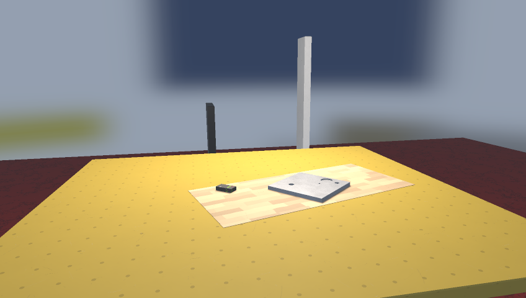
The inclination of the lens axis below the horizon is 12°.
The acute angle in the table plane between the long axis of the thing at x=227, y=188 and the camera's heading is 61°.
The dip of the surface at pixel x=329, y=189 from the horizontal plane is 0°.
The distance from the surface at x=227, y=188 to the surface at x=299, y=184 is 0.216 m.
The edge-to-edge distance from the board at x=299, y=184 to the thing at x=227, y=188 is 0.094 m.
